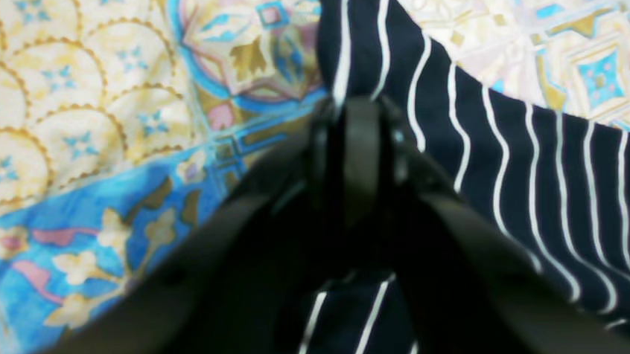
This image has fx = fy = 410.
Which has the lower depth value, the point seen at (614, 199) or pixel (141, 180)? Pixel (141, 180)
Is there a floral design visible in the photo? Yes, there is
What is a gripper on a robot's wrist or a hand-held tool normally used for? Grasping and holding objects
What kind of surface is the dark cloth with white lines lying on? A colourful patterned fabric
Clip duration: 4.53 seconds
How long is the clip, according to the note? 4.53 seconds
